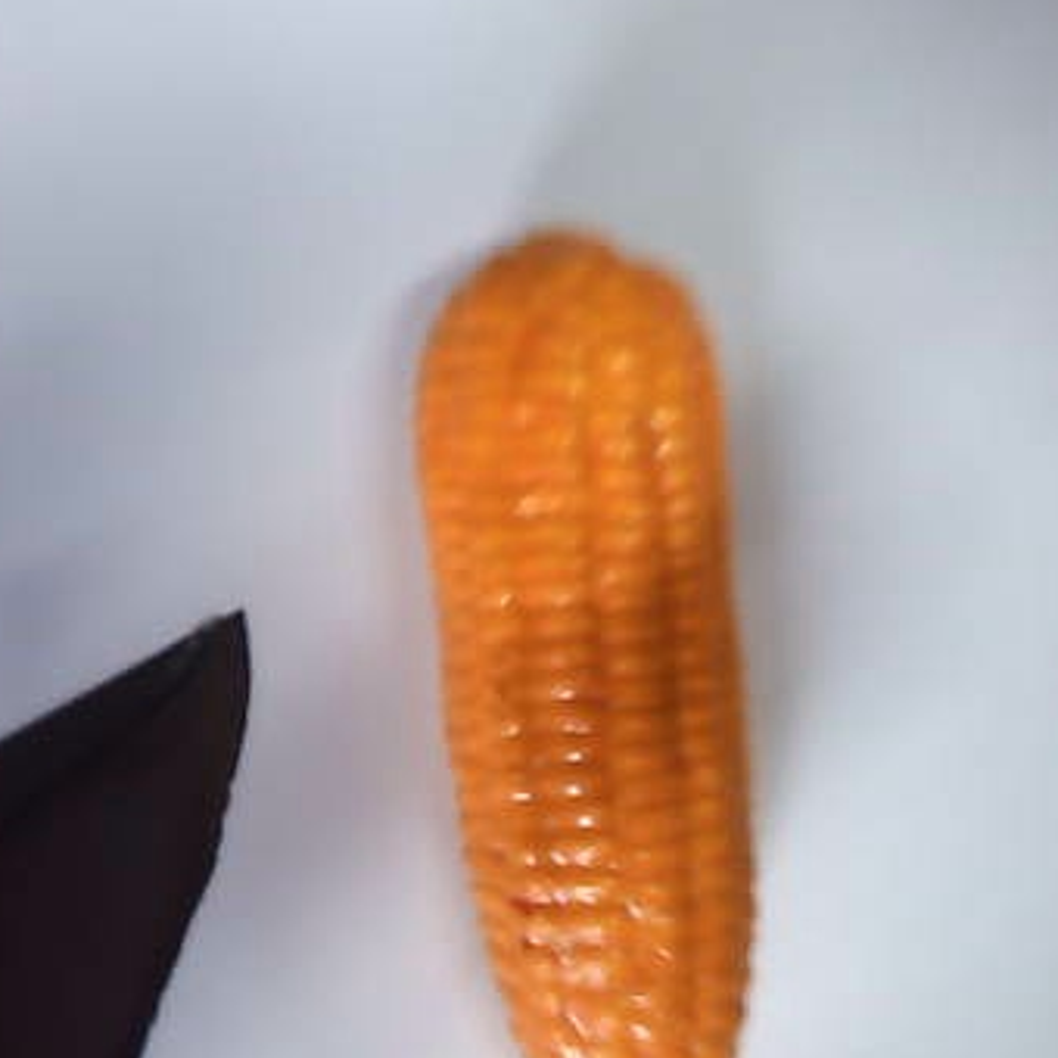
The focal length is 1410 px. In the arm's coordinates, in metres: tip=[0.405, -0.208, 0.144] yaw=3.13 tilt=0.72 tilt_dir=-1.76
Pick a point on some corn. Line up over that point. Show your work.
Corn: pixel (583, 655)
Spot straight below the gripper: (602, 731)
Offset right in the image ≈ -0.002 m
Offset up in the image ≈ 0.011 m
Image right, in the arm's axes = (cos(yaw), sin(yaw)) = (cos(3.13), sin(3.13)) = (-1.000, 0.012)
Image up, in the arm's axes = (-sin(yaw), cos(yaw)) = (-0.012, -1.000)
Move = offset right · image right + offset up · image up = -0.002 · (-1.000, 0.012) + 0.011 · (-0.012, -1.000) = (0.002, -0.011) m
Target = tip + move = (0.405, -0.208) + (0.002, -0.011) = (0.407, -0.219) m
Distance to move = √(0.002² + (-0.011)²) = 0.011 m
Already lined up (within 0.02 m)? 0.011 < 0.02, so yes
